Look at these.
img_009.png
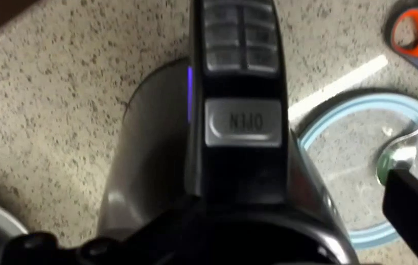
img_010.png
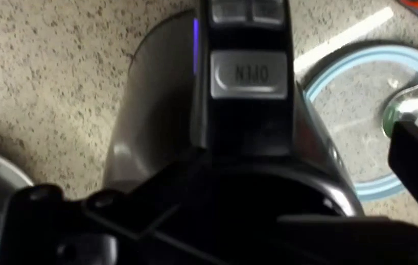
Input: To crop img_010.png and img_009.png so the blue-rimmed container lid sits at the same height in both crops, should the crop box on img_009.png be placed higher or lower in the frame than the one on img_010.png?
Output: Lower.
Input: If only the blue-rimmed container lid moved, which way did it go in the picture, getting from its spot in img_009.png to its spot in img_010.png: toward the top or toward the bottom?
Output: Toward the top.
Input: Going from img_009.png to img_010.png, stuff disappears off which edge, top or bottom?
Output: Top.
